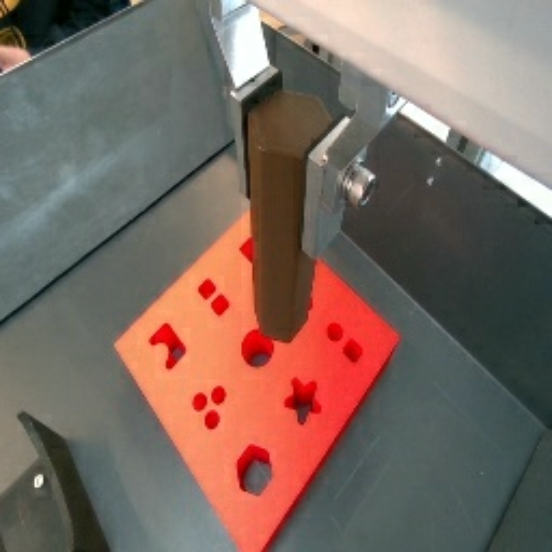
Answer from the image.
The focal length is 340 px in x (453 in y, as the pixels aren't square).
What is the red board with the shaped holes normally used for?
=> Fitting matching shapes into holes
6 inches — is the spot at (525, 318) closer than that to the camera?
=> no
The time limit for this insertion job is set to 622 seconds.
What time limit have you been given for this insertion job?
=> The time limit is 622 seconds.
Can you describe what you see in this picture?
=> A gripper holds a brown, many-sided peg above a red board with variously shaped holes, which lies on the floor of a grey bin.
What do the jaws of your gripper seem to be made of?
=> They seem to be made of metal.
